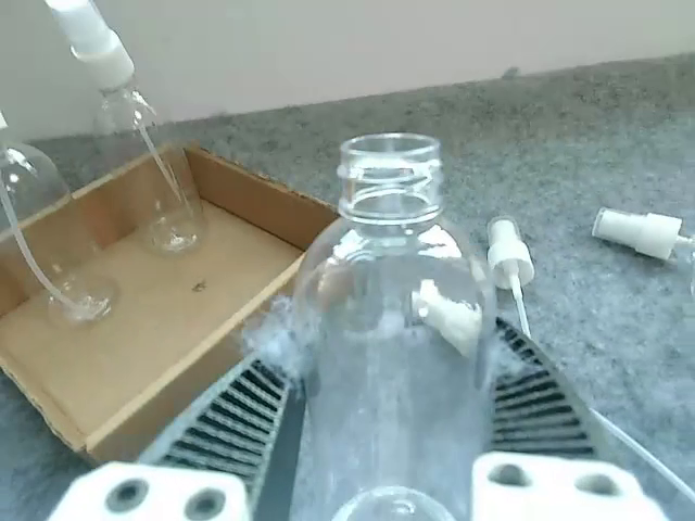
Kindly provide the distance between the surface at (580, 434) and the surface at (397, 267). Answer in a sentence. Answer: It's about 4.5cm.
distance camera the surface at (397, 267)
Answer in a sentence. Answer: The surface at (397, 267) sits about 10.1cm away.
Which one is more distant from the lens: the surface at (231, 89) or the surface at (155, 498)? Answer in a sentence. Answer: The surface at (231, 89) is further away.
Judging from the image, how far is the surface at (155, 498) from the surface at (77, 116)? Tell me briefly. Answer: Best guess: 43.5cm.
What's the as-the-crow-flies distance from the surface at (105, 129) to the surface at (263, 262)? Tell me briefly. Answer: roughly 10.9cm
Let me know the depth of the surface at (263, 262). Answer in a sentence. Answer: The depth is 29.6cm.
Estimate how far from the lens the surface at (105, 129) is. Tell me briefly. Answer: About 25.2cm from the camera.
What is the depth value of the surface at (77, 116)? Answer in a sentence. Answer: I'd estimate 42.4cm.
